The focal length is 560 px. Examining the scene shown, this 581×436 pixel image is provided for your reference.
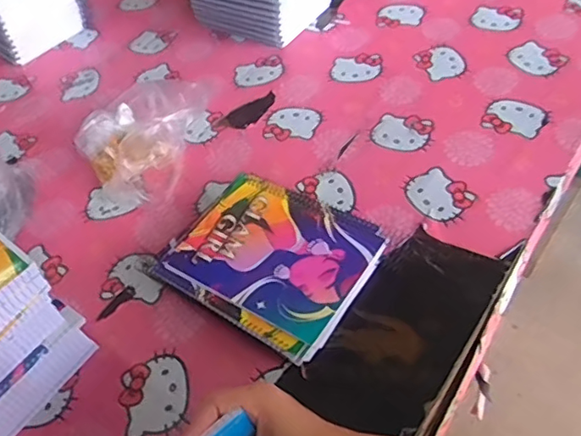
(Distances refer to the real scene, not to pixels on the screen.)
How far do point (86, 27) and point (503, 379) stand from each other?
1.32m

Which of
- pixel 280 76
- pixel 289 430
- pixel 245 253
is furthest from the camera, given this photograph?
pixel 280 76

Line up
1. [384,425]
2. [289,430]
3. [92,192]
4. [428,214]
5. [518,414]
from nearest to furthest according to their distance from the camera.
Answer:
[289,430] < [384,425] < [428,214] < [92,192] < [518,414]

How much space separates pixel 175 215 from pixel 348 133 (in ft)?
0.88

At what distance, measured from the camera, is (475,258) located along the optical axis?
0.64 metres

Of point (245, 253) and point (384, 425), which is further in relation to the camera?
point (245, 253)

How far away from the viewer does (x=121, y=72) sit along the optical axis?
99.3 cm

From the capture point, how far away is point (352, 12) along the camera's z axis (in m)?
1.02

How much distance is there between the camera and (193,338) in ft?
2.02

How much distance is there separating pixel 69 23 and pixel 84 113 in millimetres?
259

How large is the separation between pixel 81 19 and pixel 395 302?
84.6 centimetres

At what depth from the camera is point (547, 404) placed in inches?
57.30

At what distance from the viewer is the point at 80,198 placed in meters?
0.78

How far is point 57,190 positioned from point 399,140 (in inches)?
19.23

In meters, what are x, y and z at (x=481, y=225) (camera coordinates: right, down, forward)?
(0.230, 0.009, 0.673)

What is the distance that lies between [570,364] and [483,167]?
1051 mm

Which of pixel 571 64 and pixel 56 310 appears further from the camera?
pixel 571 64

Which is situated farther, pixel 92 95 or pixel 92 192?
pixel 92 95

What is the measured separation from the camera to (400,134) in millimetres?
789

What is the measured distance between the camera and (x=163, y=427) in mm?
555

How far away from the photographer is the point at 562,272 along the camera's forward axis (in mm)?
1720

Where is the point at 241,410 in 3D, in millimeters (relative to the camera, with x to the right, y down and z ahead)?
(-35, 136, 397)

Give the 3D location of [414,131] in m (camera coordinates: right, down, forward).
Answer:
(0.175, -0.121, 0.789)
